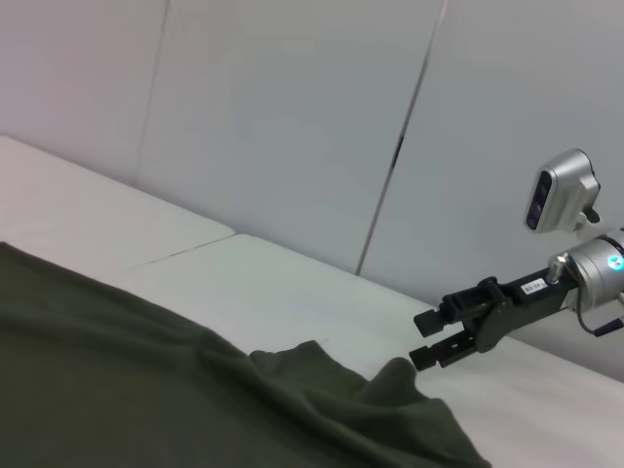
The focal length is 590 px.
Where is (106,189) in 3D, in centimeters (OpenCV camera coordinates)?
(-29.2, -7.1, 87.7)

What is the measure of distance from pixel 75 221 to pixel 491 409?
0.508 metres

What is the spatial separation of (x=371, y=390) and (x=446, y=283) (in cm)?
34.7

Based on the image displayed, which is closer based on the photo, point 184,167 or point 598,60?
point 598,60

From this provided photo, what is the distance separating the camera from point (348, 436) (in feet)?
1.384

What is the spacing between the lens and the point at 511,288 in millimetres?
541

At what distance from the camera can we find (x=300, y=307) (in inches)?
26.00

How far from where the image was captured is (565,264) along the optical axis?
1.806ft

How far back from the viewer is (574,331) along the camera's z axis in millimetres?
752

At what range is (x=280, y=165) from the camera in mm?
853

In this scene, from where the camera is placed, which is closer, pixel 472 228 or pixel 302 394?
pixel 302 394

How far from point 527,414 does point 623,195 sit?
31.4 cm

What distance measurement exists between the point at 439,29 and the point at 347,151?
191mm

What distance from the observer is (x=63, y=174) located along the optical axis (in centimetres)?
89.0

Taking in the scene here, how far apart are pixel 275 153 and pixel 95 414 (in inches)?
20.85

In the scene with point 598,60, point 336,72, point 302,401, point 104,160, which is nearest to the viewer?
point 302,401

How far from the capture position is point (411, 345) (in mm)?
647

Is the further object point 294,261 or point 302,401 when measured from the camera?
point 294,261

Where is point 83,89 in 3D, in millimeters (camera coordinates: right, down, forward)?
(-347, -233, 938)

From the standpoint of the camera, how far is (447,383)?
1.906 ft

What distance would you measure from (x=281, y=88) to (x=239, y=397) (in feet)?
1.668

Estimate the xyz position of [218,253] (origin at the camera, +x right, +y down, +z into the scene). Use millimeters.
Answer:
(-110, 20, 752)

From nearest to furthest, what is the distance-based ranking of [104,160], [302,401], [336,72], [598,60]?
[302,401]
[598,60]
[336,72]
[104,160]
